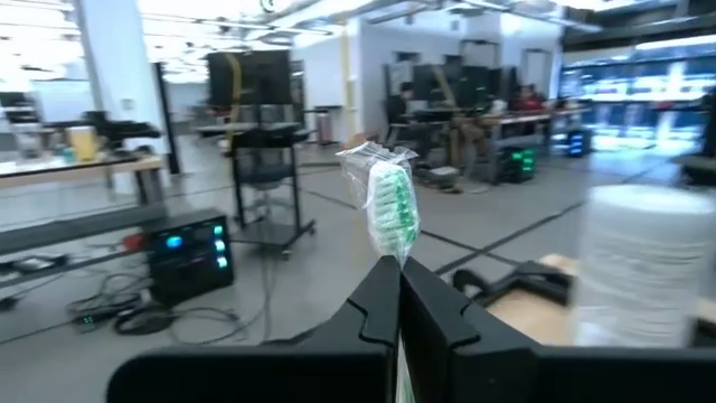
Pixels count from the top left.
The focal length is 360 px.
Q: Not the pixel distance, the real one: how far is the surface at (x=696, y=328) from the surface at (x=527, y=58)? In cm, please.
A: approx. 627.3cm
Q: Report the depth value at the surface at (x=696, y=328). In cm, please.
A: approx. 46.6cm
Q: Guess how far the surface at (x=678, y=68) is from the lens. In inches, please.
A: approx. 197.1in
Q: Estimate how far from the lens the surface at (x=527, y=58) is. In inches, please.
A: approx. 227.1in
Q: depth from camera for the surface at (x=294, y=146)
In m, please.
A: approx. 2.752m
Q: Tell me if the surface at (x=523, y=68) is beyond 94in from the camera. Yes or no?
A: yes
